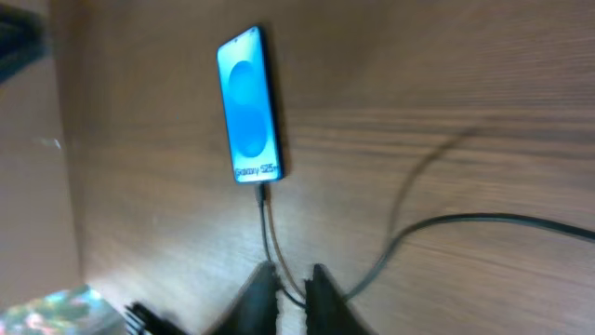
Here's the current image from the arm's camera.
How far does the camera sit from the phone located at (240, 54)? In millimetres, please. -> Depth: 320 millimetres.
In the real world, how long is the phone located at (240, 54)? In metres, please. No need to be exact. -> Best guess, 0.16 metres.
